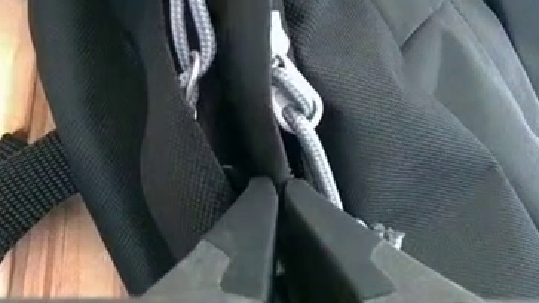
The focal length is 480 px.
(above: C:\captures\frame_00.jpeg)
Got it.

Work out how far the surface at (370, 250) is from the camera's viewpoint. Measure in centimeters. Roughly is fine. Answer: 7 cm
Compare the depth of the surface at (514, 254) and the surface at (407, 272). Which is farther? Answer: the surface at (514, 254)
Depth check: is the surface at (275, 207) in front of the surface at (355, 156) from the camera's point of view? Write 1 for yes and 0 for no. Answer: 1
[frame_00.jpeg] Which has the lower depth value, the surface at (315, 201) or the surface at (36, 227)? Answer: the surface at (315, 201)
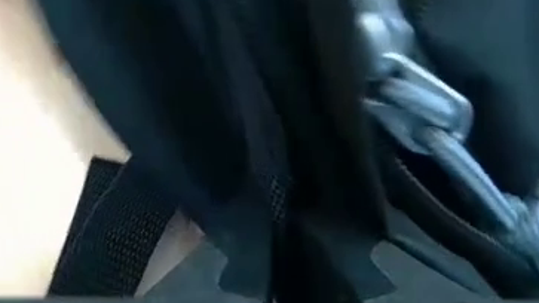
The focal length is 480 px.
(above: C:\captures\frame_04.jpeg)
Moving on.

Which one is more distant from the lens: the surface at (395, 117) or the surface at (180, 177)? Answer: the surface at (180, 177)
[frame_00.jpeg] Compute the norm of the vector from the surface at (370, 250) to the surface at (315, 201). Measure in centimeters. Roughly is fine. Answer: 2 cm
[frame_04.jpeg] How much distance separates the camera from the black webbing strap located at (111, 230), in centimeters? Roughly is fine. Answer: 12 cm
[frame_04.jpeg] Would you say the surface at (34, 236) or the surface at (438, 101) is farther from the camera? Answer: the surface at (34, 236)
